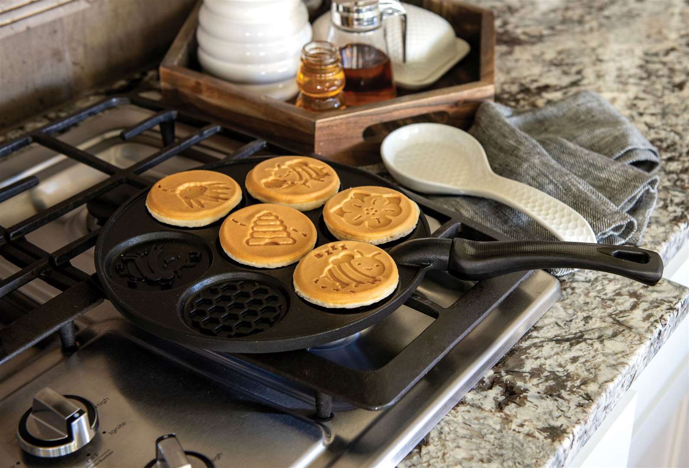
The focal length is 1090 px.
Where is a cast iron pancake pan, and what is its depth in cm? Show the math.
Position in the image: (225, 287)
Edge pixels: (99, 270), (410, 295)
Size in the image = √((410 - 99)² + (295 - 270)²) = 312 px
Real size ≈ 24.3 cm
Depth = focal length · real size / size in the image = 1090 · 24.3 / 312 = 84.9 cm
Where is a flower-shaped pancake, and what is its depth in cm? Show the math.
Position in the image: (370, 214)
Edge pixels: (323, 214), (418, 215)
Size in the image = √((418 - 323)² + (215 - 214)²) = 95 px
Real size ≈ 8.0 cm
Depth = focal length · real size / size in the image = 1090 · 8.0 / 95 = 91.8 cm
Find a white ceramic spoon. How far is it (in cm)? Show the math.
Position in the image: (471, 175)
Edge pixels: (386, 138), (595, 237)
Size in the image = √((595 - 386)² + (237 - 138)²) = 231 px
Real size ≈ 22.5 cm
Depth = focal length · real size / size in the image = 1090 · 22.5 / 231 = 106.2 cm
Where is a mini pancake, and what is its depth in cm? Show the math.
Position in the image: (346, 275)
Edge pixels: (294, 277), (397, 272)
Size in the image = √((397 - 294)² + (277 - 272)²) = 103 px
Real size ≈ 8.1 cm
Depth = focal length · real size / size in the image = 1090 · 8.1 / 103 = 85.7 cm
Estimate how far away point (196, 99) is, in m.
1.143
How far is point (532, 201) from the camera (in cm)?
98.8
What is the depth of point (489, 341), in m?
0.872
